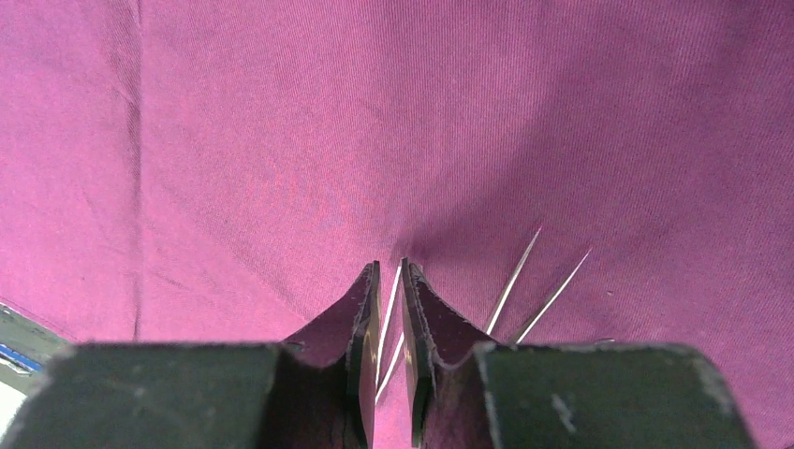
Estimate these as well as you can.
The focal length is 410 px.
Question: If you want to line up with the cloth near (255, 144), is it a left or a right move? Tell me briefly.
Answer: Left for the cloth.

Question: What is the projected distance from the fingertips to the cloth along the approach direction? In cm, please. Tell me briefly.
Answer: That'd be 3.8 cm.

